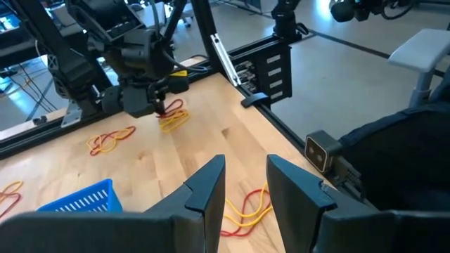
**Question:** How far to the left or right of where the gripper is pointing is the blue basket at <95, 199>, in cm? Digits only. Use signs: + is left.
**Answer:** +21.0

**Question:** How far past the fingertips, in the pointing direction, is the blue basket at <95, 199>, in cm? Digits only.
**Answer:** 18.9

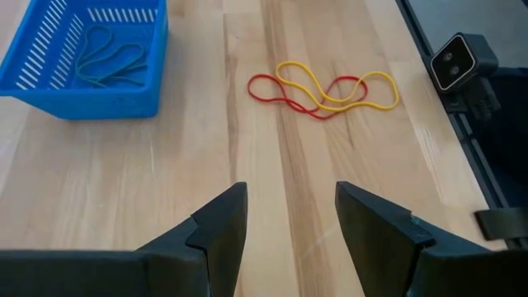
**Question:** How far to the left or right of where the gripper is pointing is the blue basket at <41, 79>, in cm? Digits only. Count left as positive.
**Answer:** +20.7

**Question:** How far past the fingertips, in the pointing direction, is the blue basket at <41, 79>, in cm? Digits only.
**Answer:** 14.1

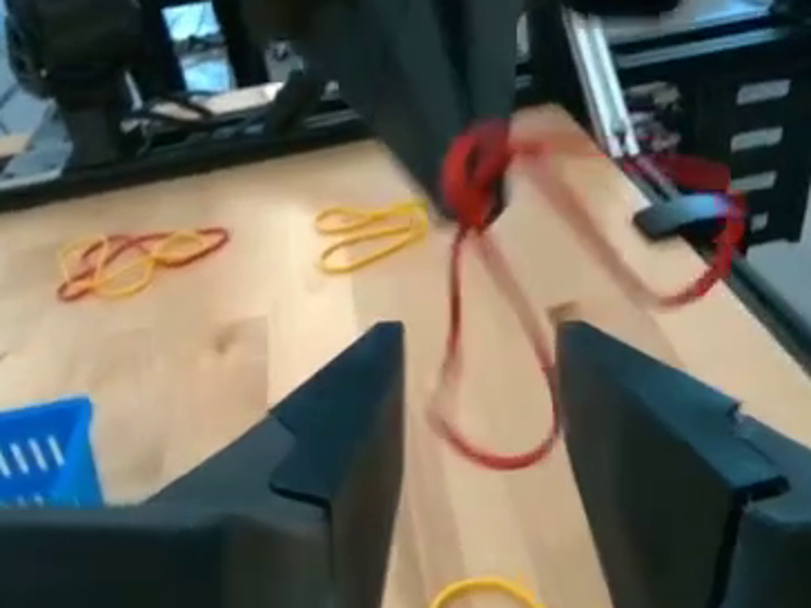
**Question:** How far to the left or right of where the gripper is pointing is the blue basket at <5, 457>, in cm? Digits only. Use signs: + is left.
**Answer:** +16.6

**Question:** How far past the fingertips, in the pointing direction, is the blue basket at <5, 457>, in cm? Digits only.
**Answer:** 13.0

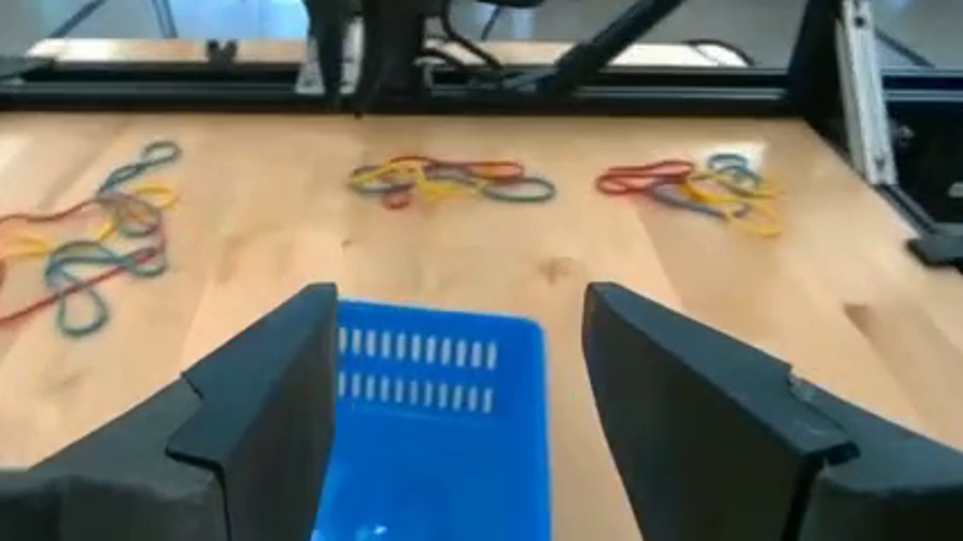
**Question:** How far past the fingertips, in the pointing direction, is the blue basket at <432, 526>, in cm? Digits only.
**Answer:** 14.5

